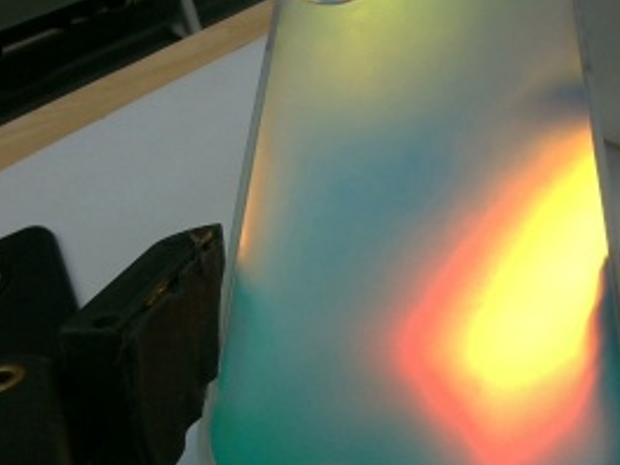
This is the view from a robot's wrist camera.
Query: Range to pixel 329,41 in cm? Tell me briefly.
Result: Close to 10.7 centimetres.
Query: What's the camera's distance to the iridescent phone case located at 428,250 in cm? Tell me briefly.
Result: Estimated at 8.7 centimetres.
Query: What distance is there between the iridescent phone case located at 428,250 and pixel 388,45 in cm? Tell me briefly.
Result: Around 4.6 centimetres.
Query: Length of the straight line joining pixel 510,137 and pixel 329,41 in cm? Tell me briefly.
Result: Just about 4.2 centimetres.
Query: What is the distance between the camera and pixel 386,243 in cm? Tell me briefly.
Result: Somewhere near 8.8 centimetres.
